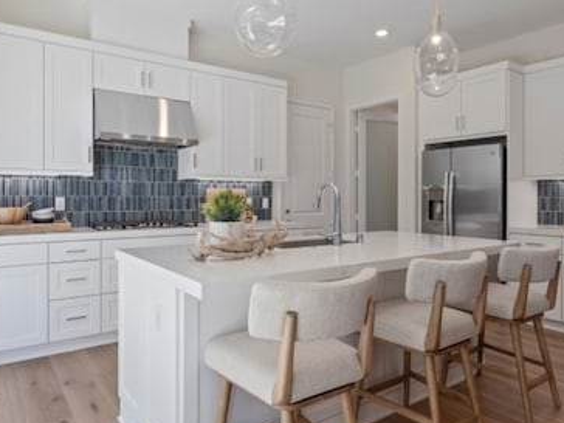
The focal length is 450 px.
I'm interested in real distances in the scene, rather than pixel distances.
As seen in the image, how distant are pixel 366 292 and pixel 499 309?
1241 millimetres

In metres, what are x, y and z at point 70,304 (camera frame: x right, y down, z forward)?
(-1.55, 0.68, 3.29)

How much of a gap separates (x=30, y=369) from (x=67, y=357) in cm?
27

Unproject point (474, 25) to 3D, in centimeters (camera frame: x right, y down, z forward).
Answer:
(182, -175, 422)

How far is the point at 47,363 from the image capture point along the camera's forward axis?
3.10m

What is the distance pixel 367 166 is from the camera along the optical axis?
238 inches

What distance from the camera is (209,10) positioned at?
3892 mm

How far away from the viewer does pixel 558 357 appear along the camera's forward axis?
129 inches

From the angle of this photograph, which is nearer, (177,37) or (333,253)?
(333,253)

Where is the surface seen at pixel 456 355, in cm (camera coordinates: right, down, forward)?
(98, 81, 258)

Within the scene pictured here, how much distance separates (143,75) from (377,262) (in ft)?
9.31

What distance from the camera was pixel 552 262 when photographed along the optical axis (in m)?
2.29

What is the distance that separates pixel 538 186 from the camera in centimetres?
451

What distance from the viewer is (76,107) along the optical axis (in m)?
3.51

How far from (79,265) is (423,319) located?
2.52 meters

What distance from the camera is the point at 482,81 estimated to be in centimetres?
433

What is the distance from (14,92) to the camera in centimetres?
325

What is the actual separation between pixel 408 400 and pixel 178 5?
3.44 metres

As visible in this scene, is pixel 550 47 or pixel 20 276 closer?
pixel 20 276

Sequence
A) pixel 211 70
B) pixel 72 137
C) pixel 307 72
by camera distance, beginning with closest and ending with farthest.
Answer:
pixel 72 137 < pixel 211 70 < pixel 307 72

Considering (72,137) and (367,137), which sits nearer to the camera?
(72,137)

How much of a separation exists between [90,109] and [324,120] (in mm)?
2886

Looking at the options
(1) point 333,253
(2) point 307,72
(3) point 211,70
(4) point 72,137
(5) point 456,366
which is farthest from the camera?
(2) point 307,72
